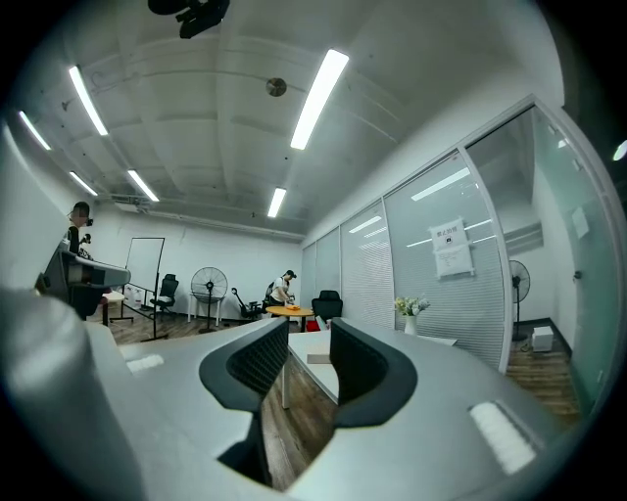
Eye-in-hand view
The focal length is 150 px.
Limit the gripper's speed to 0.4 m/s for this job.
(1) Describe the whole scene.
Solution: This is a wide fisheye view of an indoor workspace with white walls, a wood-look floor and long ceiling lights. Black gripper jaws are in the foreground, with two people, office chairs, fans and a whiteboard further back. Glass partitions run along the right side, and a vase of flowers stands in front of them.
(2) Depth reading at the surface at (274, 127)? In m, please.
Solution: 2.10 meters.
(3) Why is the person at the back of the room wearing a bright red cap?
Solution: The cap is black, not red.
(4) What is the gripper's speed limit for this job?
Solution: 0.4 m/s
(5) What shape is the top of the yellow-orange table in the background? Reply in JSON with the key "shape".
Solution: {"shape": "round"}
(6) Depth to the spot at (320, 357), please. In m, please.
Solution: 0.68 meters.
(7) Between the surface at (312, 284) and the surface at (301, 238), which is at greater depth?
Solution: The surface at (301, 238).
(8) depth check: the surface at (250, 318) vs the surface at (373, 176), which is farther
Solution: The surface at (250, 318).
